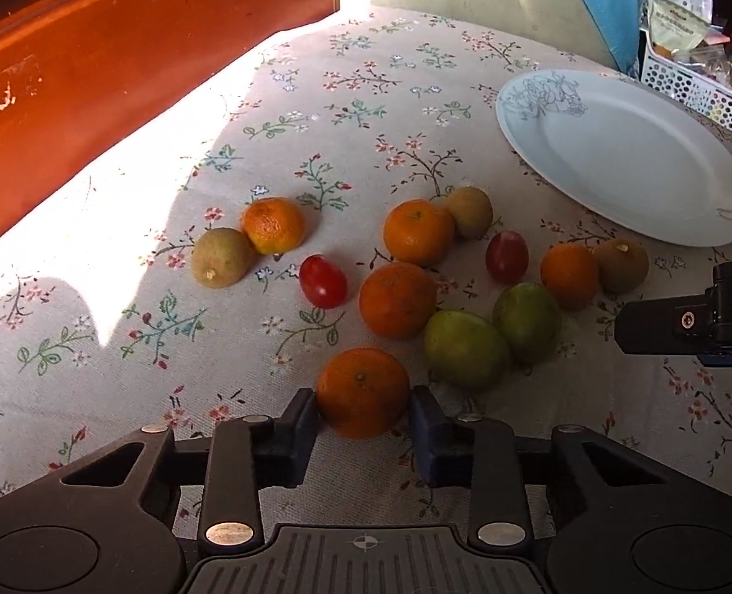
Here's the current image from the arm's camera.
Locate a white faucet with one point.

Not in view

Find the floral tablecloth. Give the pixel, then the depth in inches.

(54, 329), 7.6 inches

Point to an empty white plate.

(677, 205)

